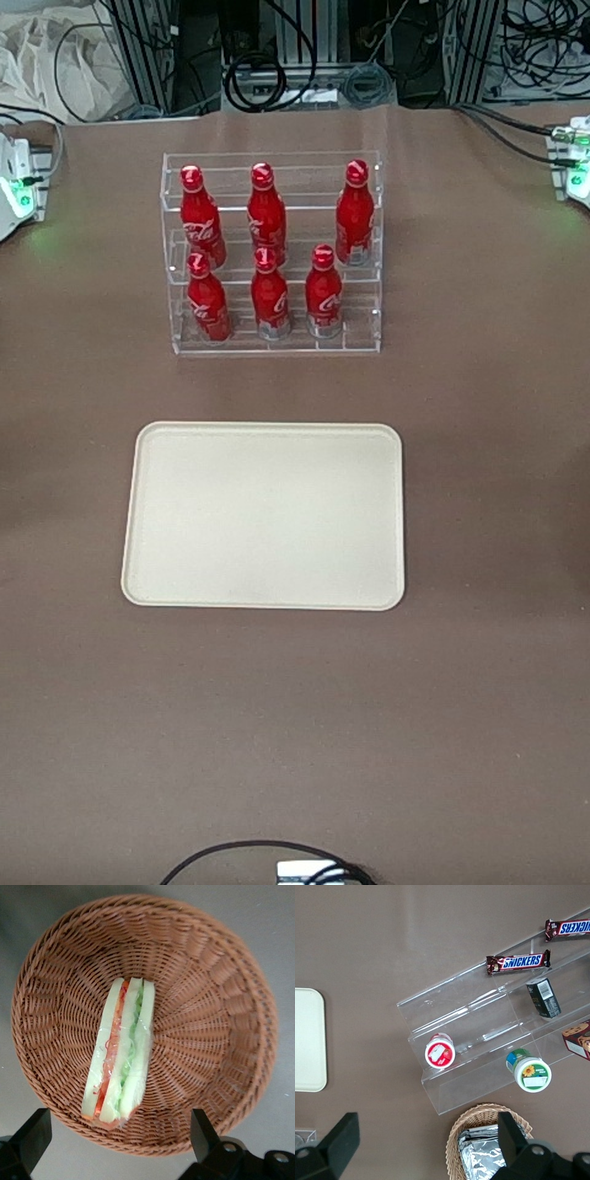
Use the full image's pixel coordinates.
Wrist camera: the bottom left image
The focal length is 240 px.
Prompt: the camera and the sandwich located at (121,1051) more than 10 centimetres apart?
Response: yep

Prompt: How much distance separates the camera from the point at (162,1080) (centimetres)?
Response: 30.9 centimetres from the camera.

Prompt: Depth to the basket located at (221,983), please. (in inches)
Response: The camera is 10.1 inches from the basket located at (221,983).

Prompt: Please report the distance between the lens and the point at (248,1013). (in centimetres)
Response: The point at (248,1013) sits about 24.0 centimetres away.

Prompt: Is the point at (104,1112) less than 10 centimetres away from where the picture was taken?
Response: nope

